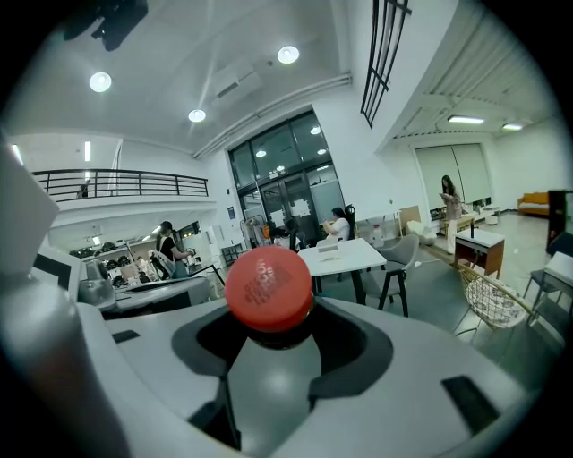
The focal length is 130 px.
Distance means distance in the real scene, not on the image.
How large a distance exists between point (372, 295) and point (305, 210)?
3383 mm

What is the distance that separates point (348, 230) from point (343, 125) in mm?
3209

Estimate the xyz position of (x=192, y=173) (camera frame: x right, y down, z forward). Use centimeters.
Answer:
(-341.6, -216.9, 427.8)

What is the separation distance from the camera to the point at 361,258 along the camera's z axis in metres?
0.815

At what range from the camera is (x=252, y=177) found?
4604mm

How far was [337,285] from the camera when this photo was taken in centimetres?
184.2

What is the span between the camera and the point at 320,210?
396.7cm

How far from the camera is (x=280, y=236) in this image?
2371mm

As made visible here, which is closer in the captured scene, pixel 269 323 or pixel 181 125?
pixel 269 323

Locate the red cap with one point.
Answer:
(268, 289)

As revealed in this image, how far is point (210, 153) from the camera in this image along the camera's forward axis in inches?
180.74

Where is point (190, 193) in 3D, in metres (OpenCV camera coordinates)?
(-3.304, -1.358, 4.161)

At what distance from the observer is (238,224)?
469.5 centimetres

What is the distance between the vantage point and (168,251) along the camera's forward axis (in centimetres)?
146.7

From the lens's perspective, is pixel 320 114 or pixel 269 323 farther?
pixel 320 114

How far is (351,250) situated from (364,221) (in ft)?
8.144

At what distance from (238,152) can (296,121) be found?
7.971 feet

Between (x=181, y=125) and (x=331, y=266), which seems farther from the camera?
(x=181, y=125)
